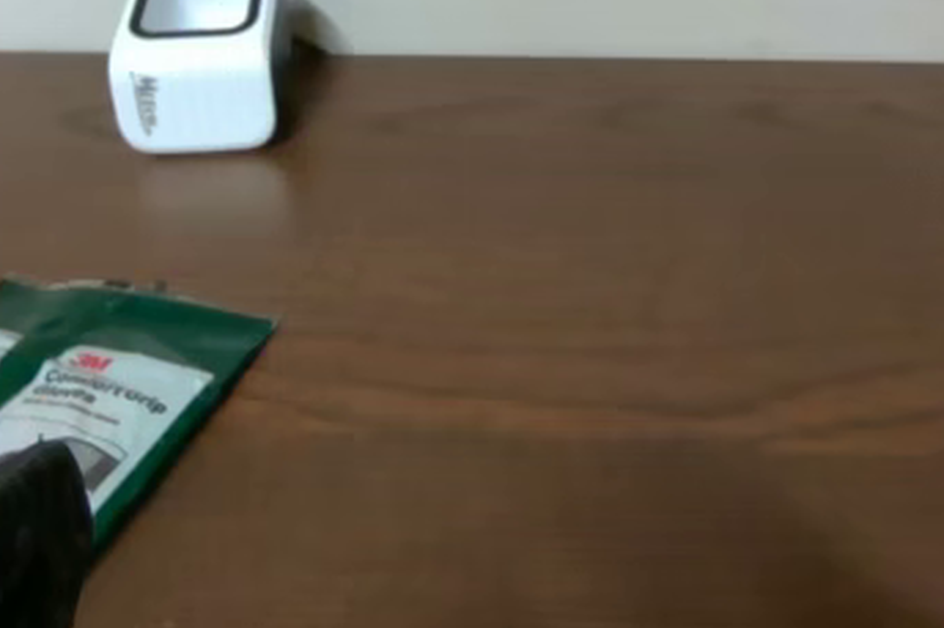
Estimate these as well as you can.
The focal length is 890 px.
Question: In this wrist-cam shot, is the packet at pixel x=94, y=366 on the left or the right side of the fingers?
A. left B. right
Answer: A

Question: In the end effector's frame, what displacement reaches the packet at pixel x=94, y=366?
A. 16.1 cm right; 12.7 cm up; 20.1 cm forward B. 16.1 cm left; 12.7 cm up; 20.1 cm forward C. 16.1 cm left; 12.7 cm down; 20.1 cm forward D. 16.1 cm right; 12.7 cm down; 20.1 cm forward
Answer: C

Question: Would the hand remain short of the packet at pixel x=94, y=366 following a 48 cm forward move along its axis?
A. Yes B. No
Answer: B

